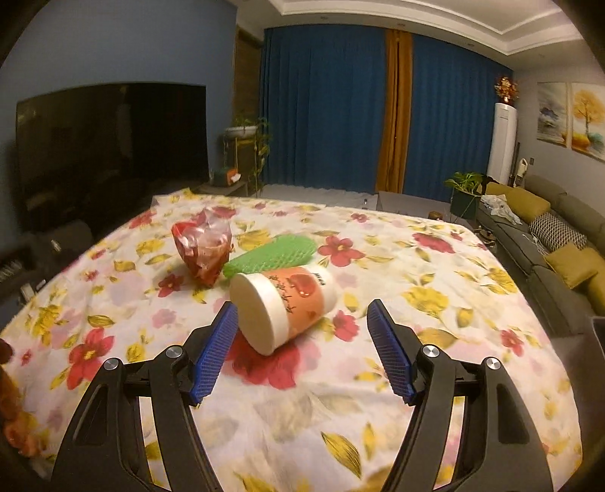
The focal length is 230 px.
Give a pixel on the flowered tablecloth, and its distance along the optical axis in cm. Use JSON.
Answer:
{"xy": [424, 303], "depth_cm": 24.6}

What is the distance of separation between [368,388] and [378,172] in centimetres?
310.3

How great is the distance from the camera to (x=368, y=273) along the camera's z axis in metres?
0.297

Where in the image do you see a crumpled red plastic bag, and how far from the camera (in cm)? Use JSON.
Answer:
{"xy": [204, 248], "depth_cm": 24.8}

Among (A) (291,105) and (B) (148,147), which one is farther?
(A) (291,105)

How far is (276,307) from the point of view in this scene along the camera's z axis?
16.2cm

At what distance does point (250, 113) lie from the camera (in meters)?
2.626

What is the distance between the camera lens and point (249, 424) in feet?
0.428

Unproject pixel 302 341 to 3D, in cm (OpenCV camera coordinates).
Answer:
(0.1, 8.5, 20.3)

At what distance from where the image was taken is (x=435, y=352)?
68 mm

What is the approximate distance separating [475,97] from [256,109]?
9.984 ft

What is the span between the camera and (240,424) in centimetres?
12.9

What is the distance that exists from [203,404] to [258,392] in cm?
4.6

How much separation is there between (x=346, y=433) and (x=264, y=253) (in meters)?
0.218

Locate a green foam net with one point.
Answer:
(276,252)

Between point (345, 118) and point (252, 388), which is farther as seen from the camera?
point (345, 118)

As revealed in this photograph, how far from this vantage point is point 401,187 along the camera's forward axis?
2882 mm

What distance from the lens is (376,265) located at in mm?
313

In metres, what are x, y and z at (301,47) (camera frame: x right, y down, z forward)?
(0.006, -2.657, 2.259)

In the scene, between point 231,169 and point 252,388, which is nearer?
point 252,388
